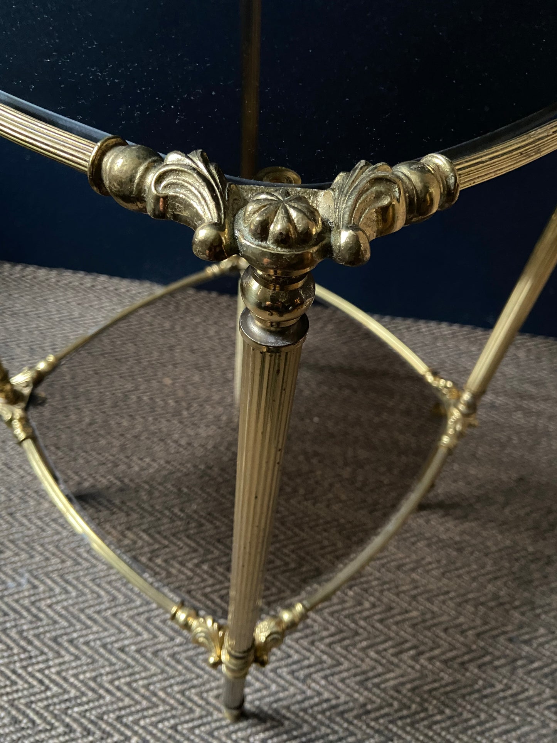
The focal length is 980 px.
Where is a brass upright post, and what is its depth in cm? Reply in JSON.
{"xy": [266, 397], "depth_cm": 52.2}
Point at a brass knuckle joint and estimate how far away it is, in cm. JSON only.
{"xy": [221, 644], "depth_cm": 75.8}
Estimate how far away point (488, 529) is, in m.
0.99
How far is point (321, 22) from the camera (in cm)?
57.6
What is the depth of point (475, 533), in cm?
98.3
